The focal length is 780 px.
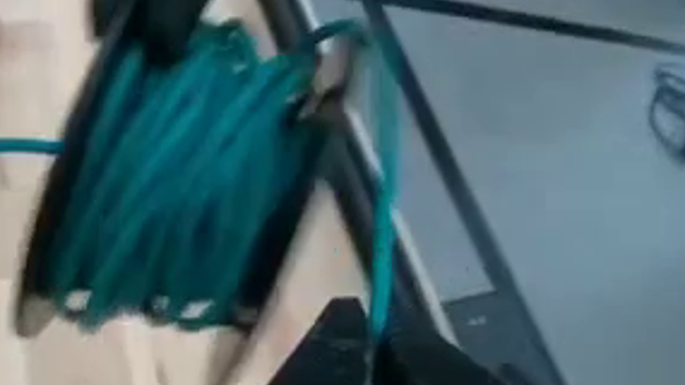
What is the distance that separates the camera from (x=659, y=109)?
2.461 m

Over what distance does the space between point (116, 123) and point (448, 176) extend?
1675 mm

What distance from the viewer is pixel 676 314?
1876mm

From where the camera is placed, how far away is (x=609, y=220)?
6.477 feet

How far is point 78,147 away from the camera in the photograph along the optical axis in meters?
0.109

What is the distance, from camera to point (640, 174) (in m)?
2.180

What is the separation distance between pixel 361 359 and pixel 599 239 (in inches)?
75.59

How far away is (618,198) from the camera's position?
2.053m

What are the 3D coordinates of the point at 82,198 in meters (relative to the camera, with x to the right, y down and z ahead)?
(-0.037, 0.001, 0.110)

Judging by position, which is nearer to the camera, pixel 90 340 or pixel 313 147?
pixel 313 147

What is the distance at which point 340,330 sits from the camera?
0.310 ft

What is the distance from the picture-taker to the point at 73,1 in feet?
1.454

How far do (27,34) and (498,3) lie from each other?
210.8cm

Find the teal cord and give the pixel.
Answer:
[373,309]

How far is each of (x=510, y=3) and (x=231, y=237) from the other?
95.00 inches

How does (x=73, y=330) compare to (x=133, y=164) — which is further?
(x=73, y=330)

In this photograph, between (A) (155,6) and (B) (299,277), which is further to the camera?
(B) (299,277)

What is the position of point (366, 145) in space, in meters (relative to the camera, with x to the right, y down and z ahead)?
(0.014, -0.028, 0.476)
